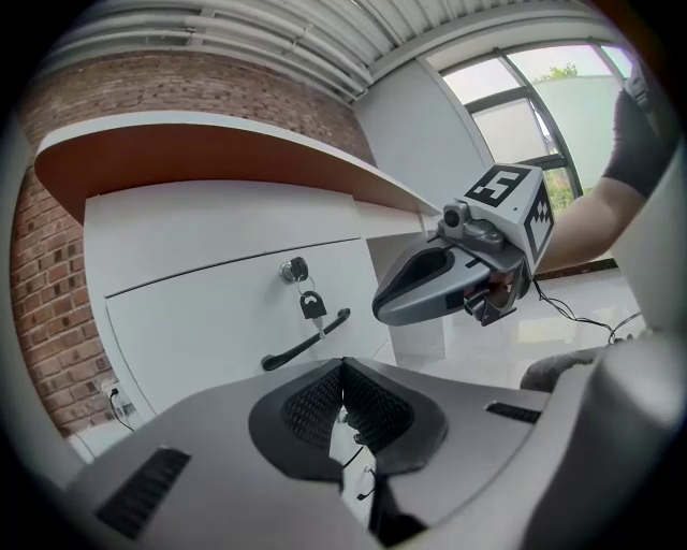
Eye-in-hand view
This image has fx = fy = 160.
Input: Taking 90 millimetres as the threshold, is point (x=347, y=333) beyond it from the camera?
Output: Yep.
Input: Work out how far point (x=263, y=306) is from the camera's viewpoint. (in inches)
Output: 5.6 inches.
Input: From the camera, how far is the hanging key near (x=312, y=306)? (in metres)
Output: 0.147 metres.
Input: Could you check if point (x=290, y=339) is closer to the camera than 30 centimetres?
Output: Yep.
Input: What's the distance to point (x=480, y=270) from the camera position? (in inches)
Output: 4.2 inches.
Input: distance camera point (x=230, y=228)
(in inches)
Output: 5.1 inches.
